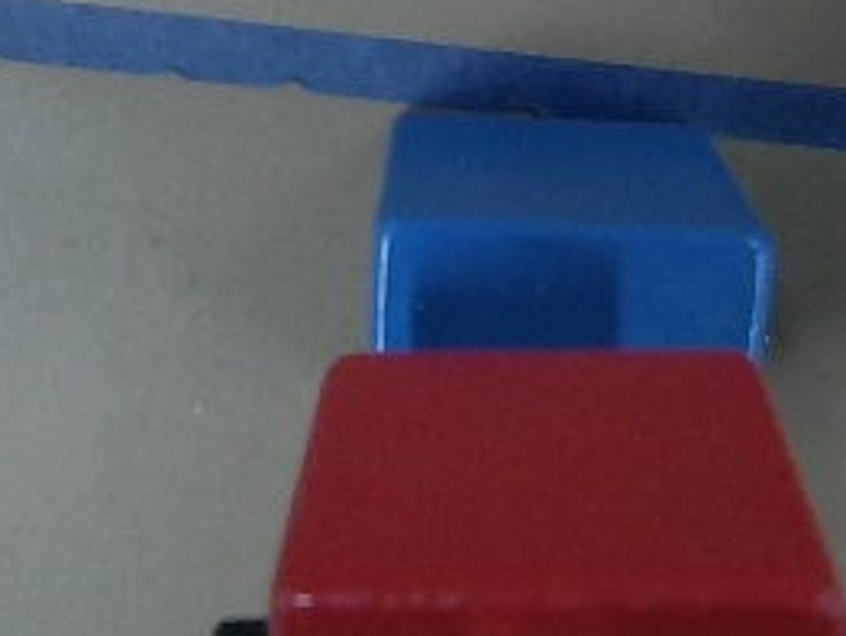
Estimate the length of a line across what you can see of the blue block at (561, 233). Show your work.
Physical size ≈ 4.8 cm
Edge pixels: (376, 229), (770, 239)
Apparent size = √((770 - 376)² + (239 - 229)²) = 394 px
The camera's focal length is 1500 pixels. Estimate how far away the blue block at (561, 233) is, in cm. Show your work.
Depth = focal length × physical size / apparent size = 1500 × 4.8 / 394 = 18.3 cm
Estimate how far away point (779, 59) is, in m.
0.227
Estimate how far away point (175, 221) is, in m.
0.236
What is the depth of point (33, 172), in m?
0.234
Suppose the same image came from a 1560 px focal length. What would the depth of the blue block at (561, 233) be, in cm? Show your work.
Depth = focal length × physical size / apparent size = 1560 × 4.8 / 394 = 19.0 cm
